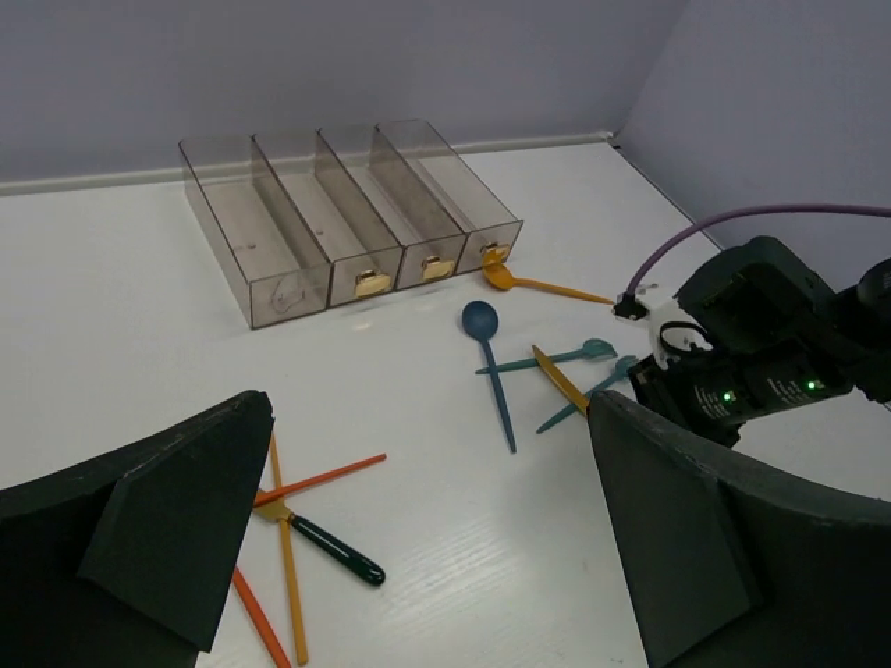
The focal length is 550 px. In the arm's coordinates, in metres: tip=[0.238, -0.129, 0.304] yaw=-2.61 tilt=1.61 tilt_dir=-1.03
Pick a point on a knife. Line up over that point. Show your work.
Knife: pixel (273, 511)
Where the gripper would land: (338, 649)
Gap right in the picture ≈ -0.061 m
Gap up in the picture ≈ 0.092 m
Picture right, in the arm's axes = (cos(yaw), sin(yaw)) = (cos(-2.61), sin(-2.61)) = (-0.862, -0.507)
Picture up, in the arm's axes = (-sin(yaw), cos(yaw)) = (0.507, -0.862)
Move = gap right * picture right + gap up * picture up = -0.061 * (-0.862, -0.507) + 0.092 * (0.507, -0.862) = (0.099, -0.048) m
Target = tip + move = (0.238, -0.129) + (0.099, -0.048) = (0.337, -0.177) m
Length of the move = sqrt(0.099^2 + (-0.048)^2) = 0.110 m
Lined up already (within 0.02 m)? 0.110 >= 0.02, so no
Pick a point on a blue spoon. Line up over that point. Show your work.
Blue spoon: pixel (478, 319)
Where the gripper would land: (338, 649)
Gap right in the picture ≈ 0.106 m
Gap up in the picture ≈ 0.316 m
Picture right, in the arm's axes = (cos(yaw), sin(yaw)) = (cos(-2.61), sin(-2.61)) = (-0.862, -0.507)
Picture up, in the arm's axes = (-sin(yaw), cos(yaw)) = (0.507, -0.862)
Move = gap right * picture right + gap up * picture up = 0.106 * (-0.862, -0.507) + 0.316 * (0.507, -0.862) = (0.069, -0.326) m
Target = tip + move = (0.238, -0.129) + (0.069, -0.326) = (0.307, -0.455) m
Length of the move = sqrt(0.069^2 + (-0.326)^2) = 0.333 m
Lined up already (within 0.02 m)? 0.333 >= 0.02, so no
